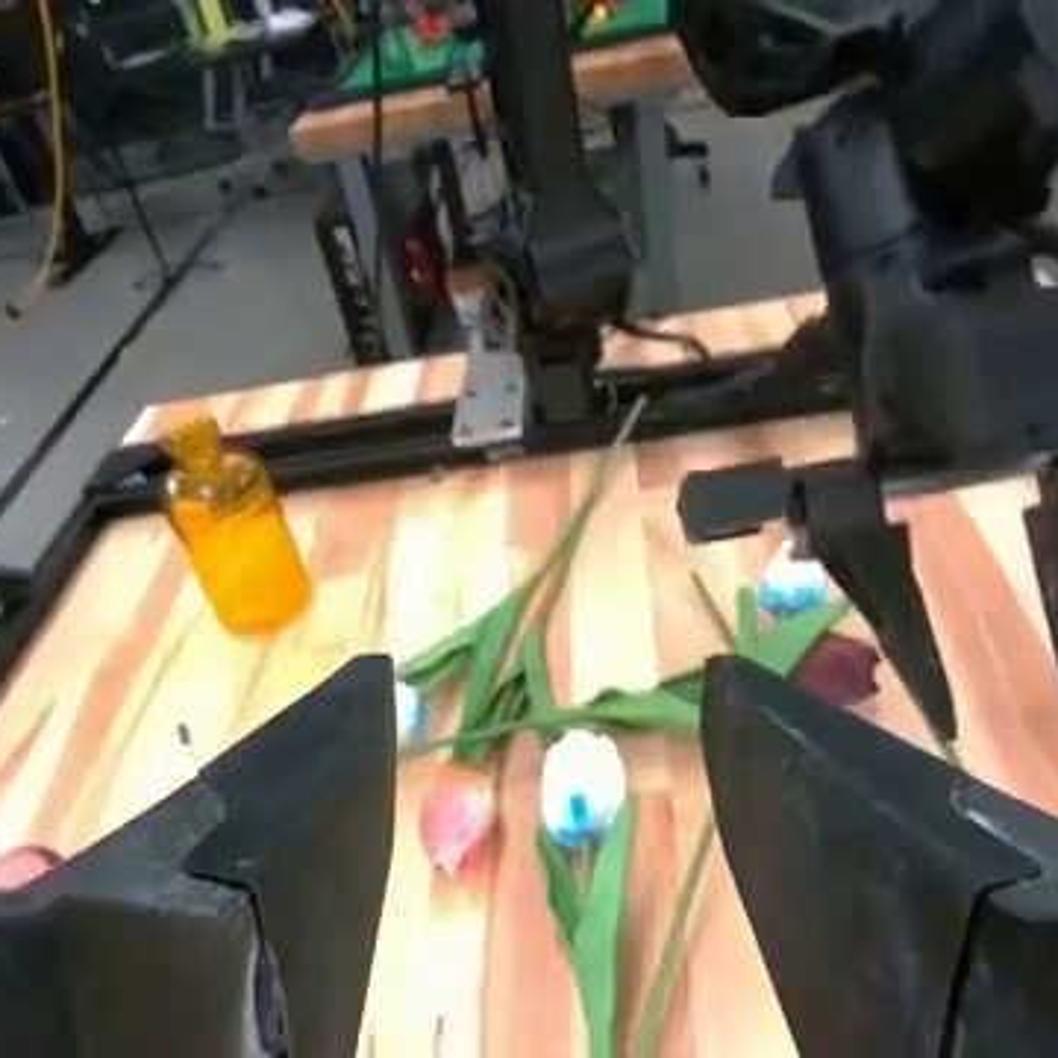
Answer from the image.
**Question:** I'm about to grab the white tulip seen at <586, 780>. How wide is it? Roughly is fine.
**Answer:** approximately 3 cm

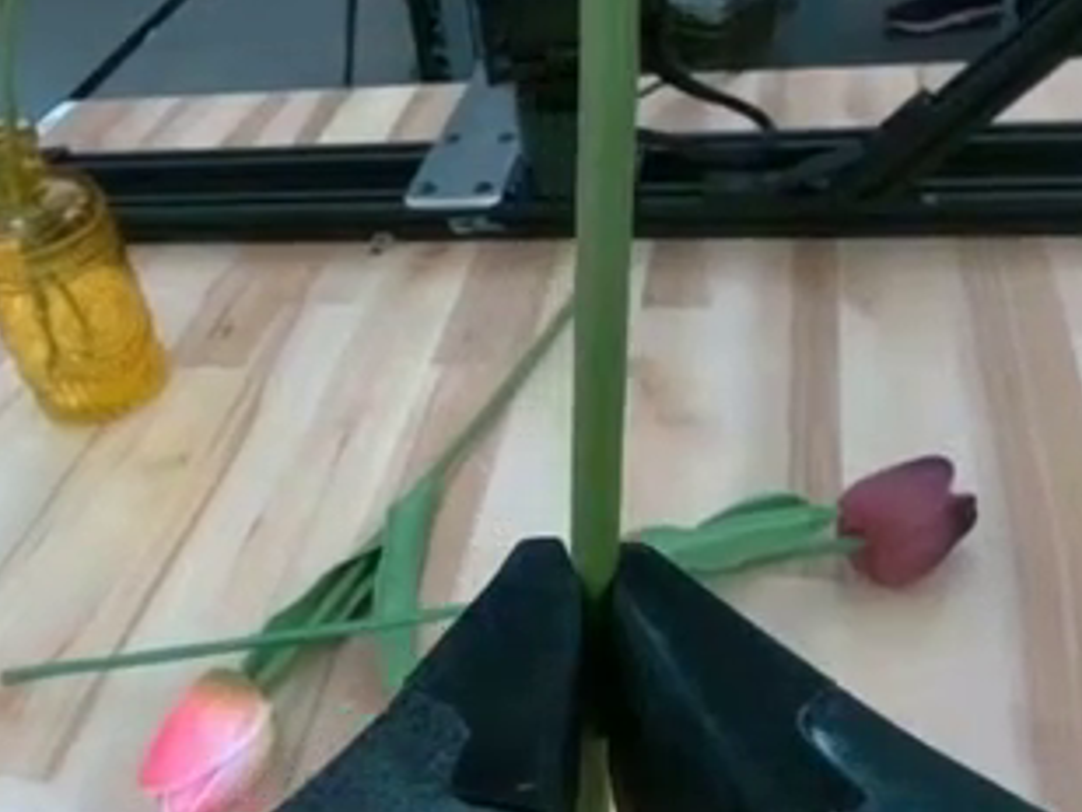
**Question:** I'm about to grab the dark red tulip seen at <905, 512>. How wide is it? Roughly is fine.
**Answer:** approximately 4 cm

